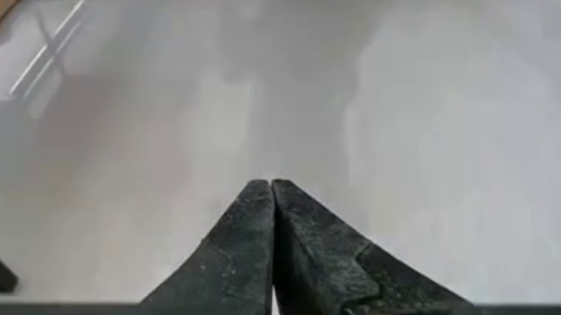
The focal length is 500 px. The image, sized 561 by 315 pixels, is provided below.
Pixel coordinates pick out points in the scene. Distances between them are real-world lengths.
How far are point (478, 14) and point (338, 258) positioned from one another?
0.46m

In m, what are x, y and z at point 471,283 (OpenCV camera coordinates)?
(0.103, 0.068, 0.289)

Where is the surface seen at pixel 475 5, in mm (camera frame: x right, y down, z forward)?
(181, -143, 479)

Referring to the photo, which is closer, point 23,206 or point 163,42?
point 23,206

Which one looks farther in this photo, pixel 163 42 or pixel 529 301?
pixel 163 42

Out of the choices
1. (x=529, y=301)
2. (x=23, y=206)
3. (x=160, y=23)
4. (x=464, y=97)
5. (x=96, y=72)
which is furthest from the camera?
(x=160, y=23)

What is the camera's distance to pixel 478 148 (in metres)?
0.36

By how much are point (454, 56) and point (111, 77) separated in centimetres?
30.5

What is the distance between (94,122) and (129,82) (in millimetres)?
57

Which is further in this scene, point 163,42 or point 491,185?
point 163,42

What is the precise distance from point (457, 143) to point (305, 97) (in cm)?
12.0

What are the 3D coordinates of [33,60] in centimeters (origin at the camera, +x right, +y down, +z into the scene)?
(-25.8, -10.1, 48.8)

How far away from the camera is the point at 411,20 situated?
47.1cm

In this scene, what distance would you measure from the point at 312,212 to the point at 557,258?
0.840ft

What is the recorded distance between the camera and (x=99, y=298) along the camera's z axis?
29.6 cm

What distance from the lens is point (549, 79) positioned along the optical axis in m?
0.40

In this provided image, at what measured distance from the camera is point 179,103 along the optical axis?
0.42 meters

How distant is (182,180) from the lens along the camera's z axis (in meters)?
0.36

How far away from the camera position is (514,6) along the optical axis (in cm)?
47.1

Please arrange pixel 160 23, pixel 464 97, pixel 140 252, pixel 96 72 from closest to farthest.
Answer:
1. pixel 140 252
2. pixel 464 97
3. pixel 96 72
4. pixel 160 23

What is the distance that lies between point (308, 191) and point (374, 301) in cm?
28.1

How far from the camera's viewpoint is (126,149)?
384 millimetres

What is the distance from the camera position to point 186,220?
333 mm
